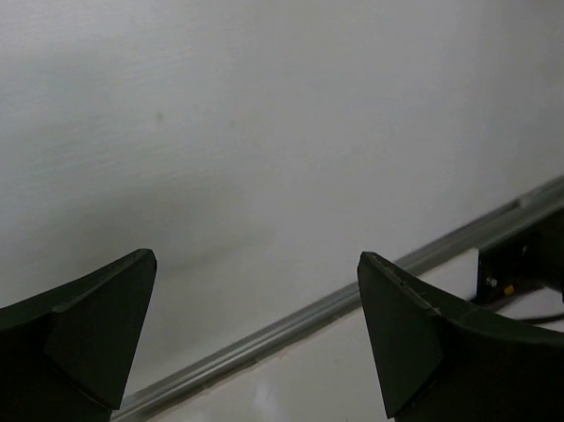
### Depth of point (90, 193) from the viewer?
approximately 23.6 centimetres

### How far is it from point (90, 193) over to point (112, 163)?
approximately 2.5 centimetres

### How far is point (29, 312) from where the picture was taken?
approximately 8.0 centimetres

### What is the distance between the camera and point (271, 128)?
approximately 28.4 centimetres

### How far away from the viewer does point (393, 163) sit?
approximately 35.4 centimetres

